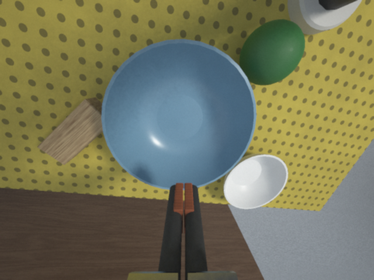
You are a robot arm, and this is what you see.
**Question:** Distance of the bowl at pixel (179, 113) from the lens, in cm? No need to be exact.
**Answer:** 21 centimetres

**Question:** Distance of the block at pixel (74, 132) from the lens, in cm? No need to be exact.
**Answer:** 18 centimetres

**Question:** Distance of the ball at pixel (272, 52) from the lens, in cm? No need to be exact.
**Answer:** 14 centimetres

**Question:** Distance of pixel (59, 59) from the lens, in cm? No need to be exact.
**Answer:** 17 centimetres

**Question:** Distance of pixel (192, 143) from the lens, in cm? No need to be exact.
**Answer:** 23 centimetres

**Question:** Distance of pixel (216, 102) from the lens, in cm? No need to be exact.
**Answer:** 20 centimetres

